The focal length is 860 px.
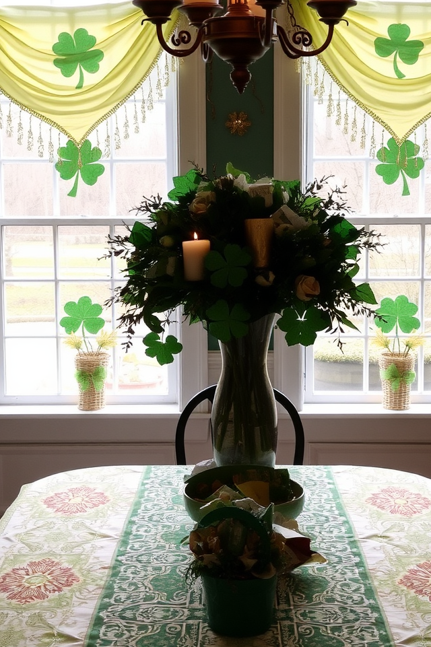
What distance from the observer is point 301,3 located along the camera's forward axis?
130 inches

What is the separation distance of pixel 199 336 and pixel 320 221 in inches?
71.4

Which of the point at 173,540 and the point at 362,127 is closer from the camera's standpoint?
the point at 173,540

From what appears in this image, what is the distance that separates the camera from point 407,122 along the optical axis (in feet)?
11.1

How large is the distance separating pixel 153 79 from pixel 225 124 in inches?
13.6

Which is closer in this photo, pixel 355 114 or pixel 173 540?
pixel 173 540

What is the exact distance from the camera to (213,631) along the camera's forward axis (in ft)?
4.93

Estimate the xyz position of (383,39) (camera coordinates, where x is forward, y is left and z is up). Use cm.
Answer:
(332, -66, 112)

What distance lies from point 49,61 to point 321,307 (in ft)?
6.88

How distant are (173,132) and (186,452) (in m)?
1.33

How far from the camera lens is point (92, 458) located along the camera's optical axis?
3.62 meters

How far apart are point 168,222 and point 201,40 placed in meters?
0.39

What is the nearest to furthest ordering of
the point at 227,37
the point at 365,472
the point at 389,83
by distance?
the point at 227,37
the point at 365,472
the point at 389,83

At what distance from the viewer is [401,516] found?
2.04 meters

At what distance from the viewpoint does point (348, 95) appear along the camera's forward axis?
335 cm

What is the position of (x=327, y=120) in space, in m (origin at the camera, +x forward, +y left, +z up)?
(3.55, -0.47, 0.85)

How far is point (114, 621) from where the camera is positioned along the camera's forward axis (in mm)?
1562

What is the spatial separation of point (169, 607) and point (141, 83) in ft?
7.56

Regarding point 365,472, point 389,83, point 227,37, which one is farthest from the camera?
point 389,83

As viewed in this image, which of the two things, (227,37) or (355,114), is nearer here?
(227,37)

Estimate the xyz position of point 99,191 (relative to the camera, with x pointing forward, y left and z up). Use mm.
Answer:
(3643, 492, 560)

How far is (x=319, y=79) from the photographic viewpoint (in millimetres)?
3375

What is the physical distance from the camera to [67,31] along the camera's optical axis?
11.1 feet
